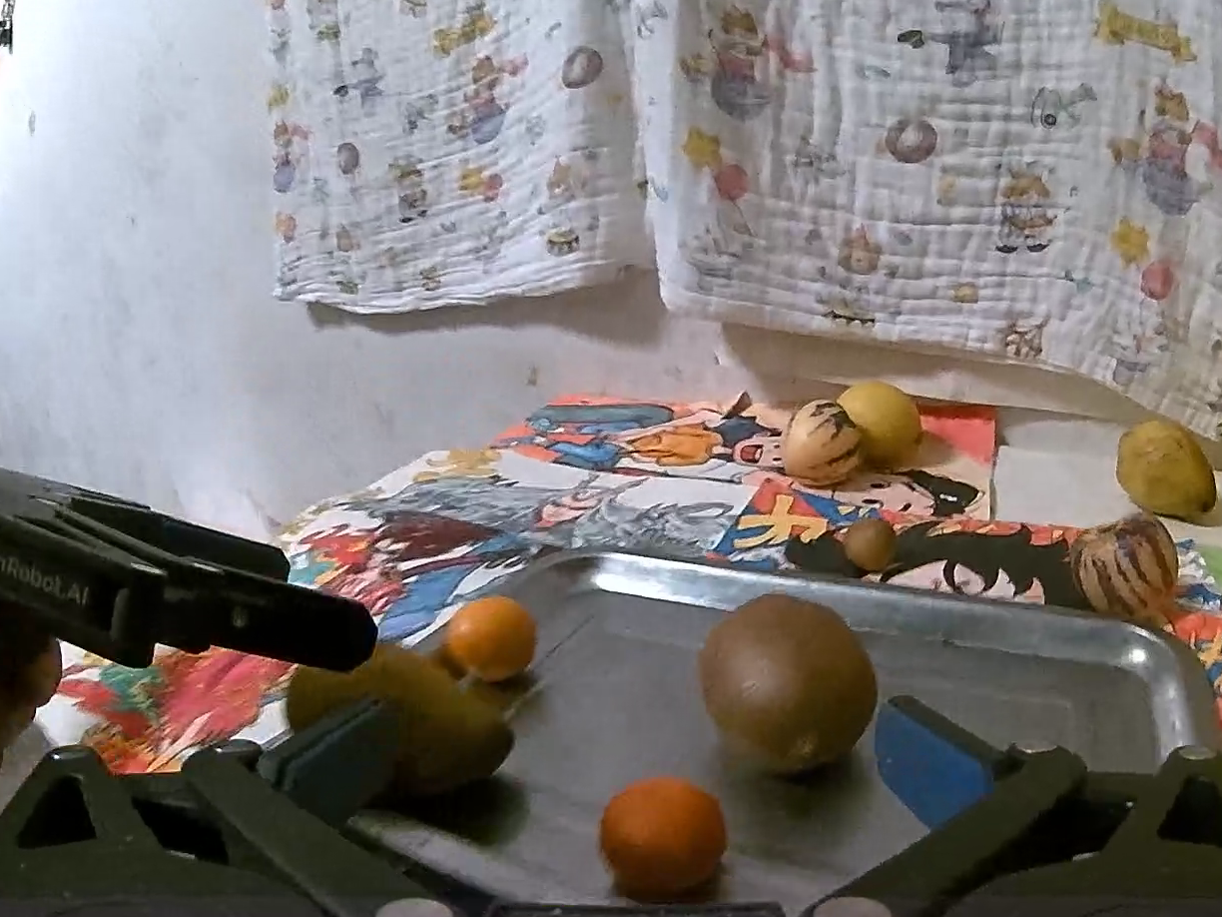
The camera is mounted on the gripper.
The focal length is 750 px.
Suppose the striped fruit at (823, 436) moved straight down the image without any sideways drift. Would it end up in the left half of the frame? no
In OpenGL-style texture coordinates with v = 0 at the bottom of the image, which has the greater v, the brown kiwi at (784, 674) or the orange at (662, 832)? the brown kiwi
Does the striped fruit at (823, 436) fail to be nearer the camera than the brown kiwi? yes
In a coordinate system for this image where y increases upward, would the orange at (662, 832) get a lower y value than the brown kiwi? yes
